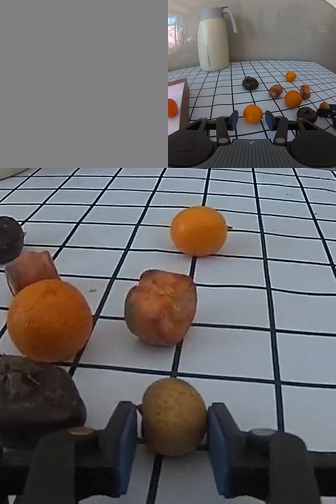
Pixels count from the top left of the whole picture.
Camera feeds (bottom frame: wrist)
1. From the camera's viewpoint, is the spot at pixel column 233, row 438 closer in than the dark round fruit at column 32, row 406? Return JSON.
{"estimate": true}
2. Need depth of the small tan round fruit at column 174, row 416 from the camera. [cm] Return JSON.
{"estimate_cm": 13.7}
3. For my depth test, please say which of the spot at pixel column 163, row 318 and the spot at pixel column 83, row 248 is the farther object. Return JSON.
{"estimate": "spot at pixel column 83, row 248"}
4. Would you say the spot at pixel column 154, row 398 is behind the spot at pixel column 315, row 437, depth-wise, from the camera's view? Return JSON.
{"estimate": false}
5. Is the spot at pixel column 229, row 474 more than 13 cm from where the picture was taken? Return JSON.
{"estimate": false}
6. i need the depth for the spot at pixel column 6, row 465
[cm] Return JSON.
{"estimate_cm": 8.8}
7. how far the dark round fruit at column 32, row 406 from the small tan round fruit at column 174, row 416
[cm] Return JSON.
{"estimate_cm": 5.4}
